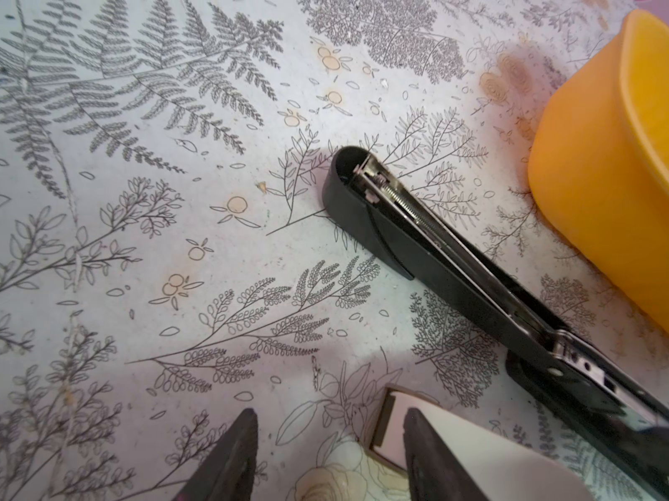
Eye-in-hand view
Question: Verify: the yellow tray at (639, 216) has smaller depth from the camera than the black stapler at (443, 260). Answer yes or no.
Answer: No.

Question: the depth at the point at (426, 273)? Answer in a sentence.
Answer: The camera is 13.7 centimeters from the point at (426, 273).

Question: I'd like the distance from the camera to the point at (560, 389). Answer in a sentence.
Answer: The depth is 14.8 centimeters.

Question: What's the distance to the point at (324, 365) from the camera position? Answer in a sentence.
Answer: The camera is 12.3 centimeters from the point at (324, 365).

Question: What is the distance between the camera and the point at (486, 330)? Tell me briefly.
Answer: 14.4 centimeters or so.

